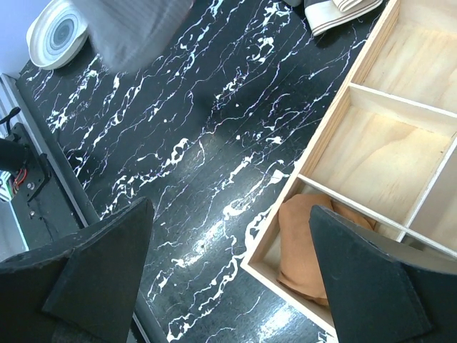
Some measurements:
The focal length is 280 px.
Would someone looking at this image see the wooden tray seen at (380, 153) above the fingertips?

Yes.

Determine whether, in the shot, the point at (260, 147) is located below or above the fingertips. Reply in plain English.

In the shot, the point at (260, 147) is above the fingertips.

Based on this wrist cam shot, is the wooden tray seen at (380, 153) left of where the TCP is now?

No.

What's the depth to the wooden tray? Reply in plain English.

In this image, the depth of the wooden tray is roughly 30.3 cm.

